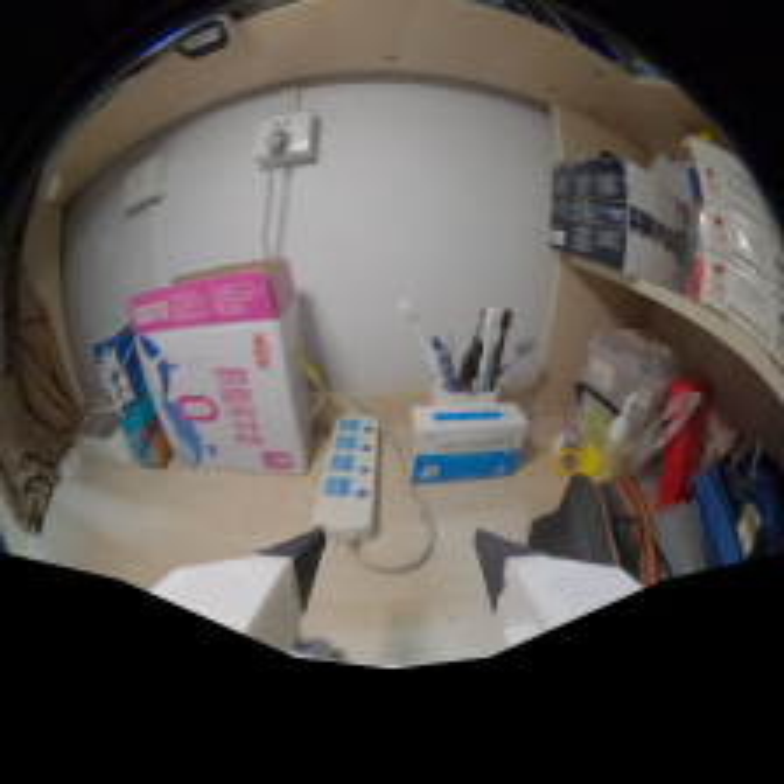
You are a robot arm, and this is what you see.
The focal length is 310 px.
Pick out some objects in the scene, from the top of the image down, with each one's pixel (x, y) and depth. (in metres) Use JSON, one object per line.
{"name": "toothbrush", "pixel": [404, 306], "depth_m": 0.330}
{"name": "clear plastic container", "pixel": [621, 362], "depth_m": 0.327}
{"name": "pen", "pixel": [467, 372], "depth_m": 0.379}
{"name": "pink and white carton", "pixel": [229, 390], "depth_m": 0.336}
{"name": "white pen holder", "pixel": [439, 397], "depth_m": 0.395}
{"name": "blue and white box", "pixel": [474, 439], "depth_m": 0.364}
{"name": "yellow tape roll", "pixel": [565, 463], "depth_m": 0.399}
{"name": "white power strip", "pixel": [344, 505], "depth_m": 0.331}
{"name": "dark gray pouch", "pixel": [593, 523], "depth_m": 0.210}

